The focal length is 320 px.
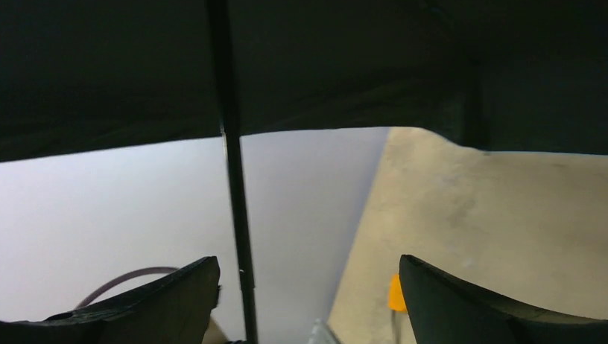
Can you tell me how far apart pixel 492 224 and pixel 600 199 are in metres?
0.122

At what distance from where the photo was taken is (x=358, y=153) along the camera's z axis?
75.7cm

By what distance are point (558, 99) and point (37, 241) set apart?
83.9 centimetres

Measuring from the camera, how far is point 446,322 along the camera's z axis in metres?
0.094

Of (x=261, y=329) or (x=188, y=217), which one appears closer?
(x=188, y=217)

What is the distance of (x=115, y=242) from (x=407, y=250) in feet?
1.818

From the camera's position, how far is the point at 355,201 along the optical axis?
0.761m

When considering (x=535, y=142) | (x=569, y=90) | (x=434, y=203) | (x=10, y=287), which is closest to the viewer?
(x=569, y=90)

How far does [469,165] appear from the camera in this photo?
1.592 ft

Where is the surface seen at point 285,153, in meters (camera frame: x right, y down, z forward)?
(-0.041, -0.040, 0.716)

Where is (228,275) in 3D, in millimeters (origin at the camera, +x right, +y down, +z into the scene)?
(-163, 225, 697)

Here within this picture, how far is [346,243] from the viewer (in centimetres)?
76.1

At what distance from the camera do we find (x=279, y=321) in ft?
2.401

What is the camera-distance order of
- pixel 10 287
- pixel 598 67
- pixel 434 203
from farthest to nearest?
pixel 10 287
pixel 434 203
pixel 598 67

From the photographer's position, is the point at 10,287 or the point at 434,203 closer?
the point at 434,203

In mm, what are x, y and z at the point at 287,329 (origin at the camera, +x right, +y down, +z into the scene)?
(-38, 364, 738)

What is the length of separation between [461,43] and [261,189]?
46.8cm

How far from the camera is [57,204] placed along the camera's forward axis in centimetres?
60.0

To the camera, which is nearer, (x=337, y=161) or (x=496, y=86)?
(x=496, y=86)

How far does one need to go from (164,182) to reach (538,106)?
631 millimetres

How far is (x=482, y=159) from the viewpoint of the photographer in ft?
1.522

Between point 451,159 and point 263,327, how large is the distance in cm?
53.8

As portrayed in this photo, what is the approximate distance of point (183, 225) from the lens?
2.188ft
